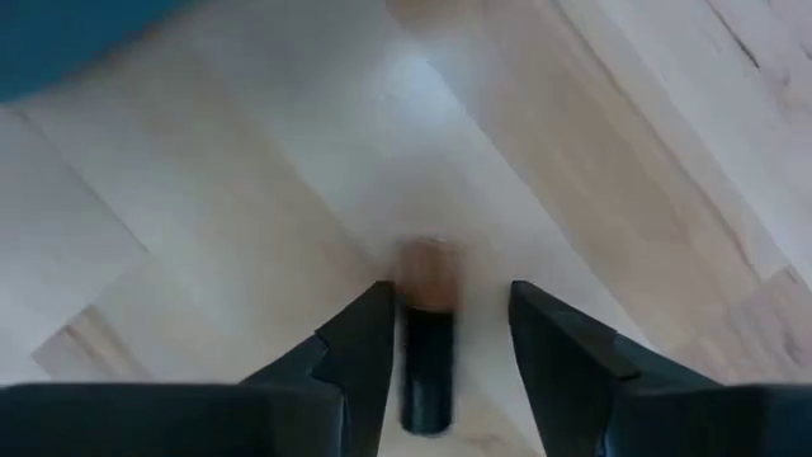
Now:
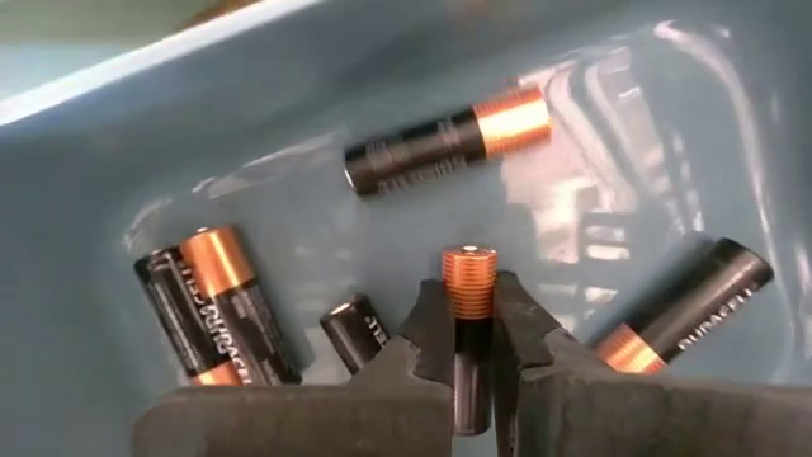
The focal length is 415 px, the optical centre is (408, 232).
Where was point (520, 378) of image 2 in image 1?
on the gripper
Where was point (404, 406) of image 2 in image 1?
on the gripper
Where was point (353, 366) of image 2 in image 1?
on the gripper
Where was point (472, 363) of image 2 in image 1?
on the gripper
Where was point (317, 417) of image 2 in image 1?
on the gripper
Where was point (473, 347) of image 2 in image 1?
on the gripper
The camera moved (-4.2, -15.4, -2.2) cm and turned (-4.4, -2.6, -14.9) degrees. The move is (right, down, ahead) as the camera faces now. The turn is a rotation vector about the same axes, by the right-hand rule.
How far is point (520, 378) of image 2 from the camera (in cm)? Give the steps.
In image 1: it moves with the camera, so can't triangulate
Depth by eye ≈ 6.2 cm
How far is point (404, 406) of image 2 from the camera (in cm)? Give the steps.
In image 1: it moves with the camera, so can't triangulate
Depth by eye ≈ 3.6 cm
